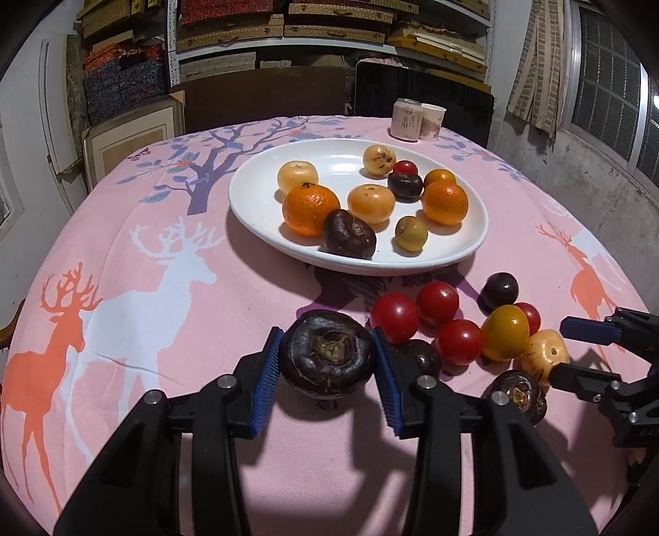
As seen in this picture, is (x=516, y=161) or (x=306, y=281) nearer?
(x=306, y=281)

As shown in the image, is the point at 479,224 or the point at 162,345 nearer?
the point at 162,345

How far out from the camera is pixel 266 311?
0.163m

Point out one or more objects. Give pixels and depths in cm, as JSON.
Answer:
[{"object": "dark purple fruit", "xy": [328, 361], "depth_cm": 10.1}, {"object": "white plate", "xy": [264, 198], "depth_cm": 24.3}]

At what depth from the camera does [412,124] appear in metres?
0.439

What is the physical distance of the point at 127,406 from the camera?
99 millimetres

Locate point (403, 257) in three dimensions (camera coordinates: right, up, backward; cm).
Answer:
(6.2, 1.2, -19.4)

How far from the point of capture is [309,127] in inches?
18.46

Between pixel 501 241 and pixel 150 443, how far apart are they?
32.2 cm

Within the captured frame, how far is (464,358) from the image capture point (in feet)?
0.417

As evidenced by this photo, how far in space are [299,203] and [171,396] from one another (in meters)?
0.156

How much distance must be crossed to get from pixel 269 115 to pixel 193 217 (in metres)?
1.128

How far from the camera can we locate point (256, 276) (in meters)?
0.184

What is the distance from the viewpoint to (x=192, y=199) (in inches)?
10.25

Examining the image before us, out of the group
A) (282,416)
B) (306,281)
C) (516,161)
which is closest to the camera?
(282,416)

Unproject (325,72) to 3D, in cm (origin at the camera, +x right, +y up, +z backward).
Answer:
(0.0, 101.3, -99.7)

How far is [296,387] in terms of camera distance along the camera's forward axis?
0.327 feet

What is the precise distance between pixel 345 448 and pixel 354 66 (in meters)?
1.550
